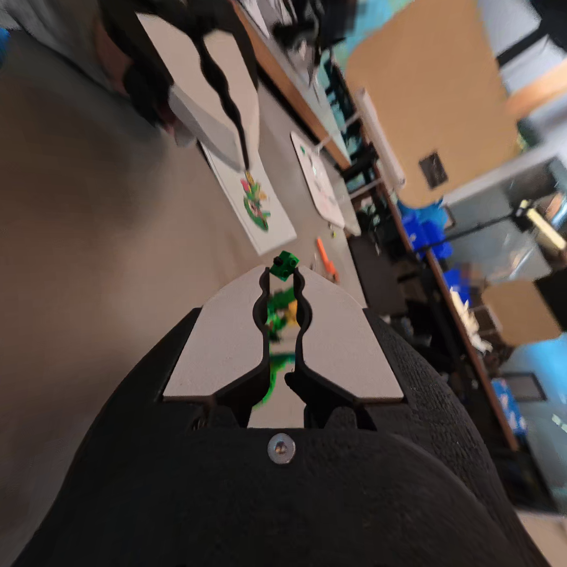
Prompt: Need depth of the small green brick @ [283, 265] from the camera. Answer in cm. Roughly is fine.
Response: 14 centimetres, roughly.

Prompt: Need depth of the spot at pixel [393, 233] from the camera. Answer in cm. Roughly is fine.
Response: 182 centimetres, roughly.

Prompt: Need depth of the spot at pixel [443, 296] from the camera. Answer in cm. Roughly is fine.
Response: 159 centimetres, roughly.

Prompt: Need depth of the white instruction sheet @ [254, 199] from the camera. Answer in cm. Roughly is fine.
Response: 33 centimetres, roughly.

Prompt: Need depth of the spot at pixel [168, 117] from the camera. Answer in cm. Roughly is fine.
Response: 17 centimetres, roughly.

